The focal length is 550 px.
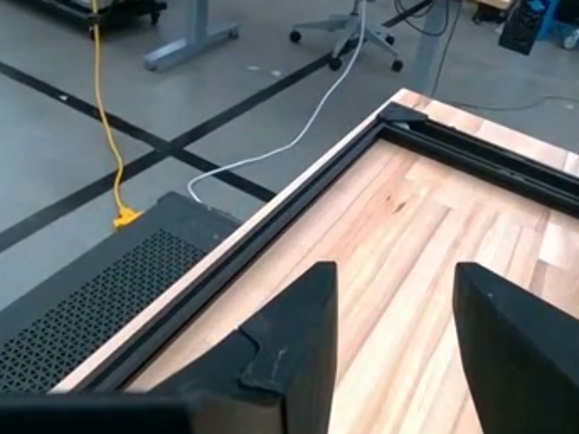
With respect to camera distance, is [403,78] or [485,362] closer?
[485,362]

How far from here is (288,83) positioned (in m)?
2.80

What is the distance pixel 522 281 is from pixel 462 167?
0.688ft

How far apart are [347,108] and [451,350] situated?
2.30 meters

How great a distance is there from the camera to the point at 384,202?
24.96 inches

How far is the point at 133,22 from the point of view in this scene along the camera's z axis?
3089 millimetres

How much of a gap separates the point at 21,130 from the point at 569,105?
288.9cm

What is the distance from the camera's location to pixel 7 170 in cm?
195.6

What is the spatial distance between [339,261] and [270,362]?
48.3 centimetres

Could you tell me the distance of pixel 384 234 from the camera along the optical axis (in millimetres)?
589

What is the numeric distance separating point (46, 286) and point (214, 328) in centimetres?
32.0

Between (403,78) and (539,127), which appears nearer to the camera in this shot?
(539,127)

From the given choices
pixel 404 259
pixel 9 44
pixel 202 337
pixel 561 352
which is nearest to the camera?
pixel 561 352

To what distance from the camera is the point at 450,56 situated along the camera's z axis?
338.6 centimetres

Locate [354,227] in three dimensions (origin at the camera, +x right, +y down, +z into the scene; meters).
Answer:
(0.073, 0.012, 0.593)

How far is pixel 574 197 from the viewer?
26.41 inches

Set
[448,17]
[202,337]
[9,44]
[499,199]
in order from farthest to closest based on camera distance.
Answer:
[9,44] → [448,17] → [499,199] → [202,337]

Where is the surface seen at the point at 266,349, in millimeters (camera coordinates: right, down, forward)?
(-3, 17, 71)

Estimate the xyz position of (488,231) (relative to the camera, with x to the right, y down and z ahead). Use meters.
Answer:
(0.235, 0.017, 0.618)

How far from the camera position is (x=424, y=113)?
32.21 inches

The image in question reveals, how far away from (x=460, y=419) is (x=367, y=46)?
313.8 centimetres

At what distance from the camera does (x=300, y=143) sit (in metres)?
2.34

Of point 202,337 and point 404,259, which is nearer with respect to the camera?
point 202,337
